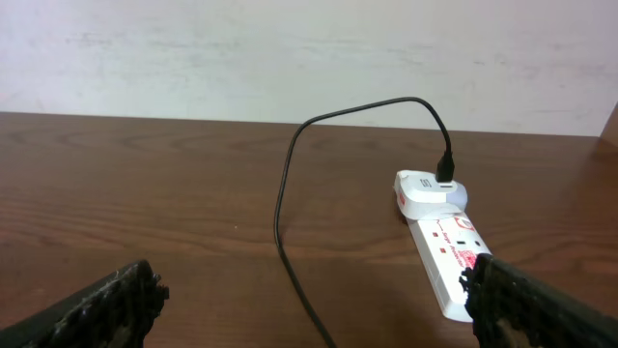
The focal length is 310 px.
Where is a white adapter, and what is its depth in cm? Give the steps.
Pixel: (432, 201)
Opposite edges: (419, 253), (475, 230)
Size in the image = √((475 - 419)² + (253 - 230)²) = 61 px
Real size ≈ 6.2 cm
Distance = focal length × real size / size in the image = 310 × 6.2 / 61 = 31.5 cm
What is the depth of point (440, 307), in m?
0.270
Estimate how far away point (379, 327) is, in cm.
25.5
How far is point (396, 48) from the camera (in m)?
0.540
